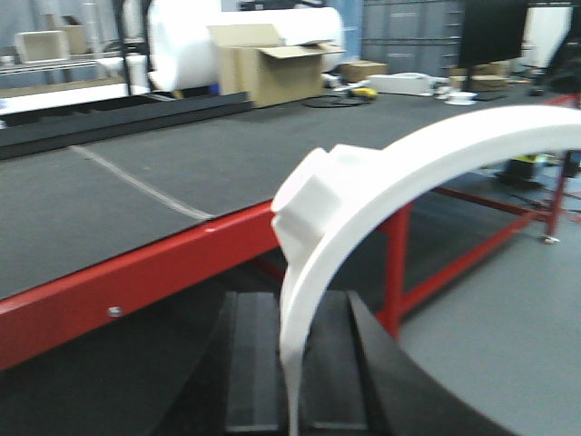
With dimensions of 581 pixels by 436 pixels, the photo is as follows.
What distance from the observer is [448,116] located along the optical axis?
4.700 ft

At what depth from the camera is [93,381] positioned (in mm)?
1772

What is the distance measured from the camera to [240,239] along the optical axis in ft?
2.851

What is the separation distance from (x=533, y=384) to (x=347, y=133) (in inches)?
45.99

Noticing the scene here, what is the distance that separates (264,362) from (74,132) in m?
1.238

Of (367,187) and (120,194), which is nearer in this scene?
(367,187)

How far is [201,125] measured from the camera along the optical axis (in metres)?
1.509

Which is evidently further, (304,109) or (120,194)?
(304,109)

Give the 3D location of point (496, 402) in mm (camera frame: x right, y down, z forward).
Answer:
(723, 696, 1584)

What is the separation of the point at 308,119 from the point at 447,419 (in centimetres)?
140.0

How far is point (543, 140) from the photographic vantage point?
9.2cm

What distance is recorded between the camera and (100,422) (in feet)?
5.224

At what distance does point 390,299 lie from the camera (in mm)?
1549

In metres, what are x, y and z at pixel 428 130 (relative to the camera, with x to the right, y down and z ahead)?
(0.033, -0.017, 0.107)

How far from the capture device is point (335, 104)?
1.554 m

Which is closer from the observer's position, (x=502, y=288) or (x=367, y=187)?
(x=367, y=187)

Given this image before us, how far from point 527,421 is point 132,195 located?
1.462m
